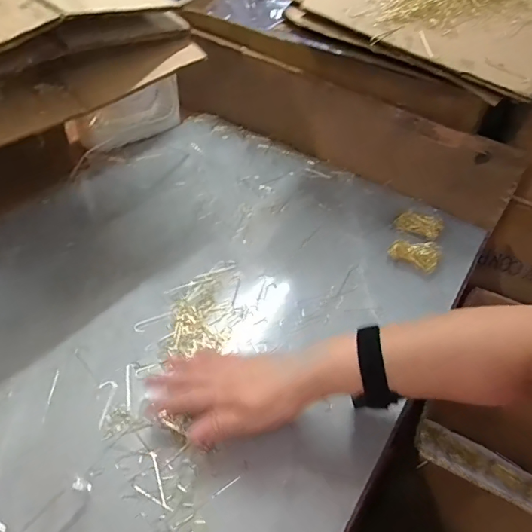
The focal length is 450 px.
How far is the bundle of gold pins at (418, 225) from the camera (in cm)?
70.3
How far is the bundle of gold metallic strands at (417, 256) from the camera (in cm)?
65.6
